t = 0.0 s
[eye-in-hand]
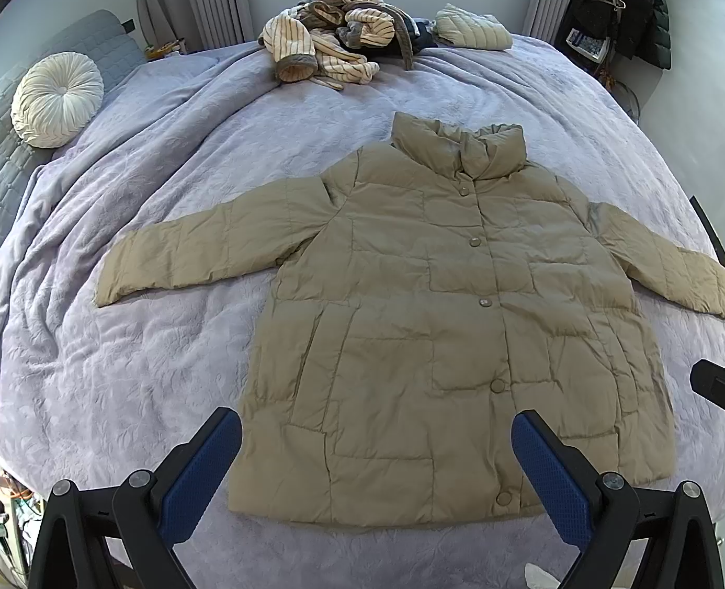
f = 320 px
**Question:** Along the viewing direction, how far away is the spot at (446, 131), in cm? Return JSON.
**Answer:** {"value_cm": 53.7}

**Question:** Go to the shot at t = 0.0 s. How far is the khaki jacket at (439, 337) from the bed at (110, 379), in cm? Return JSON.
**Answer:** {"value_cm": 50.1}

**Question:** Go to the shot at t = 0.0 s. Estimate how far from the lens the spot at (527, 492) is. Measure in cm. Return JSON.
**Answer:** {"value_cm": 24.8}

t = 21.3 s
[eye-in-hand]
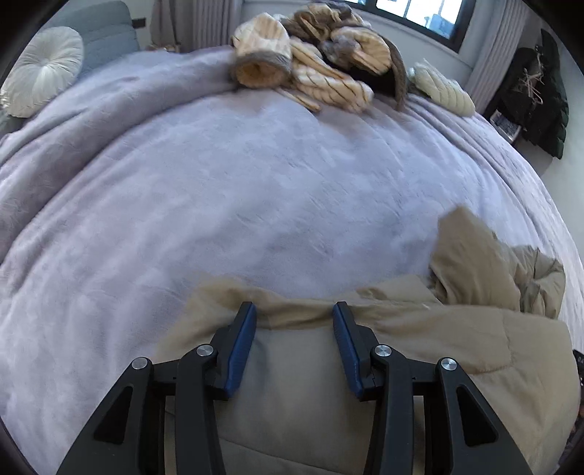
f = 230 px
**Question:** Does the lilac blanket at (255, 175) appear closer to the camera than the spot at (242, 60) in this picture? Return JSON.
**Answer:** {"value": true}

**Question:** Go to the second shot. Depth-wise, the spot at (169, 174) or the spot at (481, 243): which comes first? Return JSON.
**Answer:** {"value": "spot at (481, 243)"}

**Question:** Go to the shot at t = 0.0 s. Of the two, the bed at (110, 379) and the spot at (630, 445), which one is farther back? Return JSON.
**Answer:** {"value": "bed at (110, 379)"}

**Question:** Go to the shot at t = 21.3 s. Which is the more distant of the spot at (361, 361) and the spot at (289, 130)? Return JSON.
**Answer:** {"value": "spot at (289, 130)"}

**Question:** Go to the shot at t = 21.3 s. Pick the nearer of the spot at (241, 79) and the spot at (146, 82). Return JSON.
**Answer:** {"value": "spot at (146, 82)"}

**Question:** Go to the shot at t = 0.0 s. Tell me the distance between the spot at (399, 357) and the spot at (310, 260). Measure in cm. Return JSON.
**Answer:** {"value_cm": 18.8}

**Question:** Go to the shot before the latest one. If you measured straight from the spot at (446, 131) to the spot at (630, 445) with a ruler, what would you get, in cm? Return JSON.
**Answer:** {"value_cm": 58.6}

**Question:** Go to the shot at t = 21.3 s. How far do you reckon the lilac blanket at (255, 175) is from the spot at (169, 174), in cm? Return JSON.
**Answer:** {"value_cm": 10.7}

